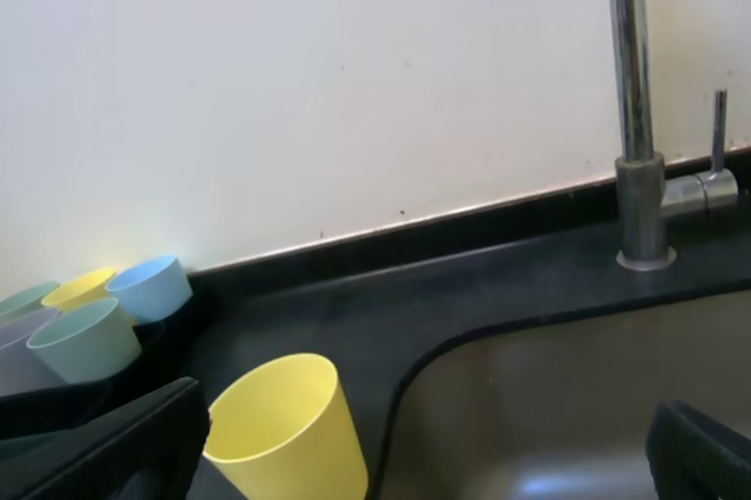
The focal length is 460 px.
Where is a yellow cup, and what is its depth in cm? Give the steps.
Pixel: (82, 290)
Edge pixels: (44, 305), (107, 281)
Apparent size = √((107 - 44)² + (305 - 281)²) = 67 px
Actual size ≈ 7.5 cm
Depth = focal length · actual size / apparent size = 460 · 7.5 / 67 = 51.5 cm
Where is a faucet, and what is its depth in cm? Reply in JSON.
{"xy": [654, 200], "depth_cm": 37.7}
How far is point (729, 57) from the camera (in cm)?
43.4
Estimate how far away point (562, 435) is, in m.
0.41
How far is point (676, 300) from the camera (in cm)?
36.6
